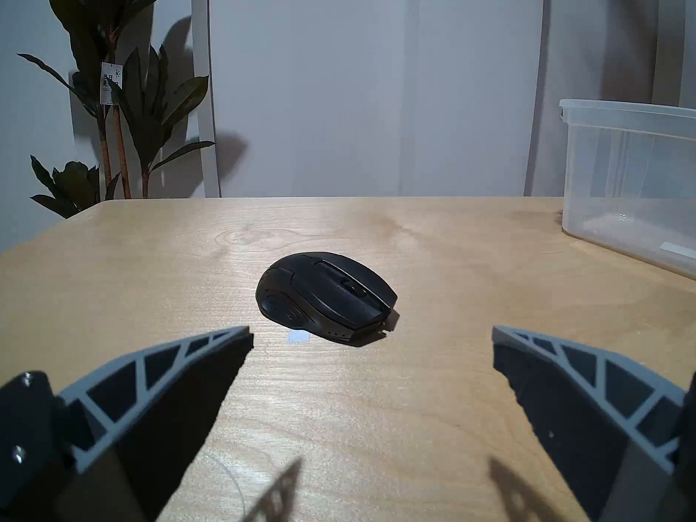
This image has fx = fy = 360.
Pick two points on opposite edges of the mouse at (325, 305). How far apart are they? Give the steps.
True size ≈ 6.2 cm
Edge pixels: (317, 335), (341, 255)
Size in pixels = √((341 − 317)² + (335 − 255)²) = 84 px
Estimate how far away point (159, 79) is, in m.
1.081
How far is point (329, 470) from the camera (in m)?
0.148
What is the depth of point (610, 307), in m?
0.277
